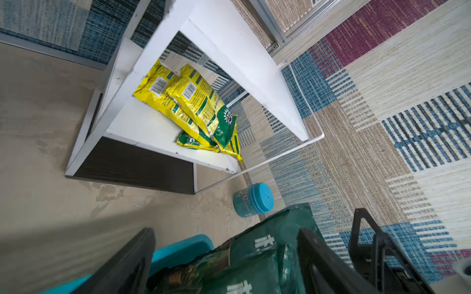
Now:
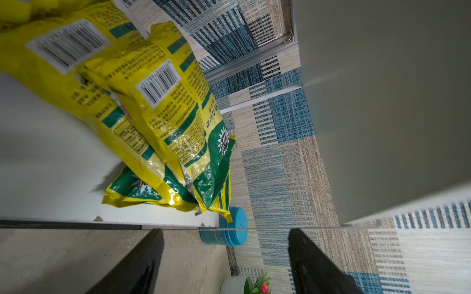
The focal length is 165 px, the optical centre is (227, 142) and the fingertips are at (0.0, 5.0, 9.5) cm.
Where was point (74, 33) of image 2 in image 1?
[157, 82]
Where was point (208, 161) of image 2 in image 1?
[218, 122]
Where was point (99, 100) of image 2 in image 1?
[170, 103]
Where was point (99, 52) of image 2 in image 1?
[166, 85]
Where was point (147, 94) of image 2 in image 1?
[185, 96]
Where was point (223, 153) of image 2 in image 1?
[229, 123]
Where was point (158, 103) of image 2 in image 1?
[190, 98]
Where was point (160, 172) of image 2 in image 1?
[196, 130]
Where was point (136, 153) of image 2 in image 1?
[185, 122]
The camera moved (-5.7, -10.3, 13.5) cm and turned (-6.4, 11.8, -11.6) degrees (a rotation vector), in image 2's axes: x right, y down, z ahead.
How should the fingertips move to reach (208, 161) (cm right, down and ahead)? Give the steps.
Match in image 1: (218, 122)
Lens distortion: small
With the camera's turn undone = (218, 122) rotated by (6.4, -11.8, 11.6) degrees = (189, 97)
Parallax in y = 97 - 161 = -64 px
Pixels from centre = 97 - 142 = -45 px
Depth = (focal length * move down - pixels from centre * move ahead) / parallax = (165 * (-10.3) - (-45) * 13.5) / (-64) = (-1699.5 - (-607.5)) / (-64) = -1092 / (-64) = 17.1 cm
Right of the camera ~ -2.0 cm
Down from the camera ~ 1.7 cm
Offset = (right, down, depth) - fingertips = (-2.0, 1.7, 17.1) - (0.0, 5.0, 9.5) = (-2.0, -3.3, 7.6) cm
Between the fingers? no
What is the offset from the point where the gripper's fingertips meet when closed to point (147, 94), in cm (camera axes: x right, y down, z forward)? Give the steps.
Match in image 1: (185, 96)
Lens distortion: small, but non-square pixels can throw off triangulation
Depth by eye ~ 11.0 cm
Right of the camera ~ -5.4 cm
Down from the camera ~ -3.0 cm
Offset = (right, down, depth) - fingertips = (-5.4, -3.0, 11.0) - (0.0, 5.0, 9.5) = (-5.4, -8.0, 1.5) cm
Between the fingers? no
